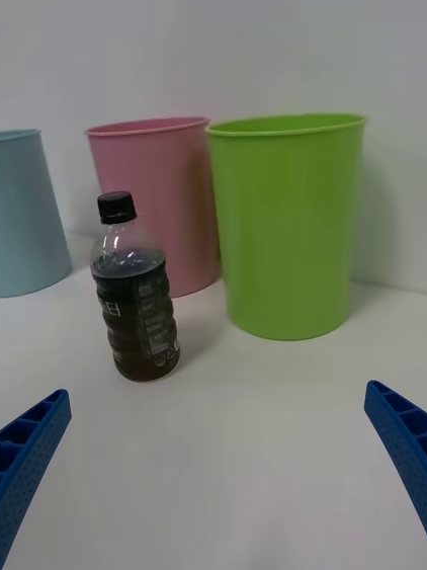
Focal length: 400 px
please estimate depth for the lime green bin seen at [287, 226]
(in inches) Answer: The depth is 14.9 inches.
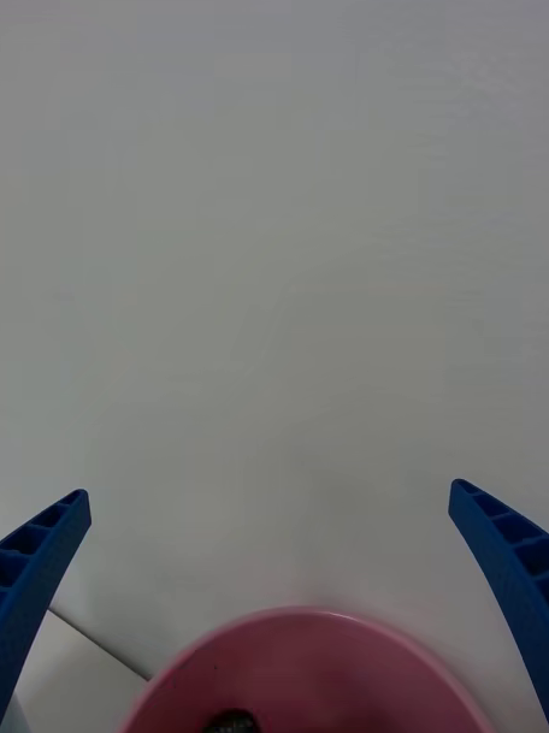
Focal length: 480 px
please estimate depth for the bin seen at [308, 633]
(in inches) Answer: The depth is 10.0 inches.
